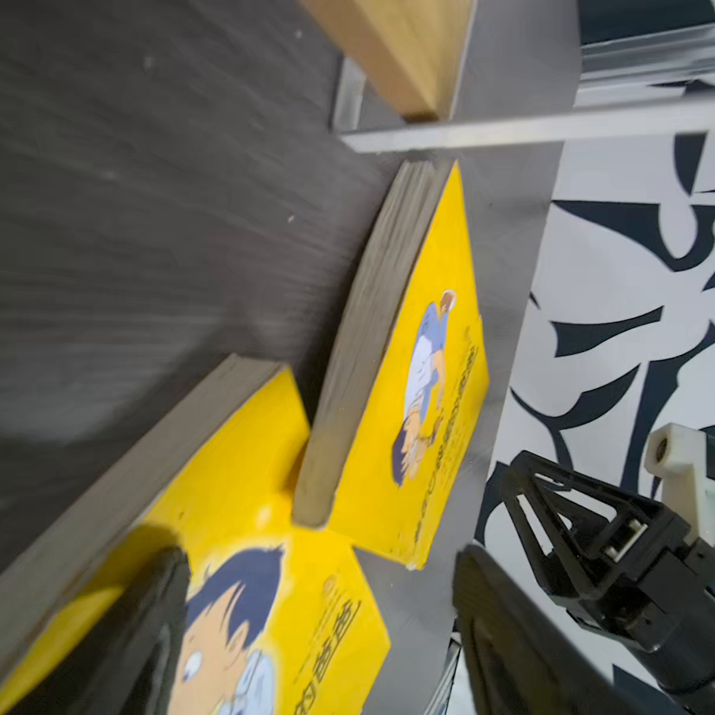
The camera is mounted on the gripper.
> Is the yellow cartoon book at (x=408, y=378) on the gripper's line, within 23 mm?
No
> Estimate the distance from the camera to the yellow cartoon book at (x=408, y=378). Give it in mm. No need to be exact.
167 mm
